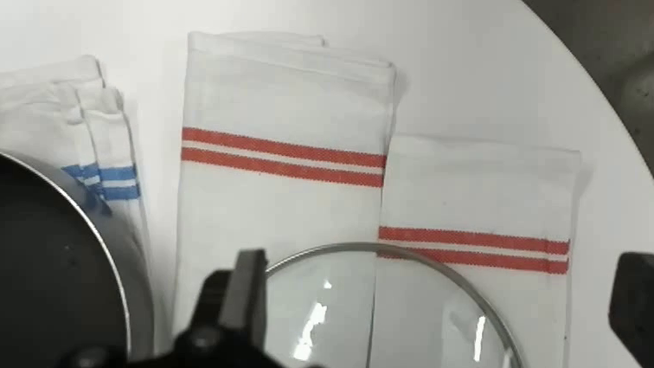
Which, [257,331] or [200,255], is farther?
[200,255]

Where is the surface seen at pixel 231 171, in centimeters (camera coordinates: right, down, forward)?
(-7.0, -0.9, 46.0)

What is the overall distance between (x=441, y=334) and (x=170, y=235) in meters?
0.211

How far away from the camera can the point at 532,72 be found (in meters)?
0.477

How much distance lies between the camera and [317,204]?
18.29 inches

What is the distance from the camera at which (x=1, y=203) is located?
0.458 meters

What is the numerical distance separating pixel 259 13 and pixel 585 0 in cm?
104.3

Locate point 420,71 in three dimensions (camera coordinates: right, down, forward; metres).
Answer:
(0.069, -0.083, 0.474)

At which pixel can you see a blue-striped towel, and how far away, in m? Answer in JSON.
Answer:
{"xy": [26, 112], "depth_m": 0.453}

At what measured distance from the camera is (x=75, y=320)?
0.457 meters

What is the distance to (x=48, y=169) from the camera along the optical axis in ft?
1.266

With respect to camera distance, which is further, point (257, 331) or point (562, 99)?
point (562, 99)

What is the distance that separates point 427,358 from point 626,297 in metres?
0.323

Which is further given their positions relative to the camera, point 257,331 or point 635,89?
point 635,89

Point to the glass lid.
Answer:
(413, 330)

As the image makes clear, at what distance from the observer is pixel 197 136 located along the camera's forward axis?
45.7cm

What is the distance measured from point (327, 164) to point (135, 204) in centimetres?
14.2

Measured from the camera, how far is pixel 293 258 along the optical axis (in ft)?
1.507

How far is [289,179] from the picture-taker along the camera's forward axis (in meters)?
0.463
